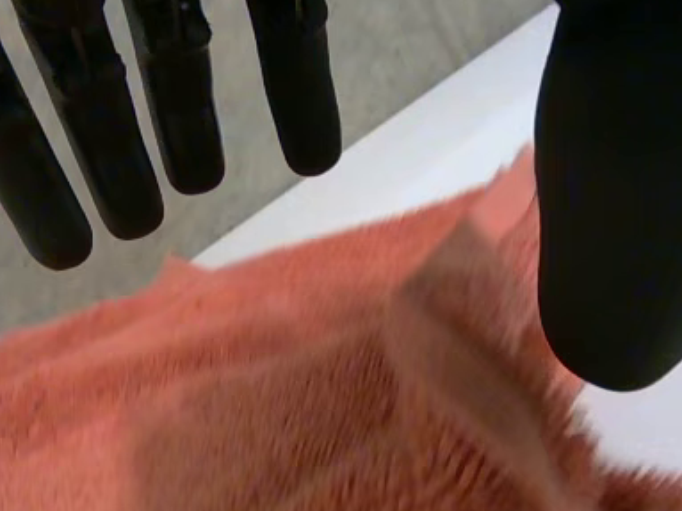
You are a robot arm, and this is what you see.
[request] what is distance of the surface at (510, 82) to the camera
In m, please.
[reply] 0.440 m.
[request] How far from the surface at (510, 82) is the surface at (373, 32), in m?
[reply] 0.146 m.
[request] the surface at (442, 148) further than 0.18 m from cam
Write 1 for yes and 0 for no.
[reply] 1
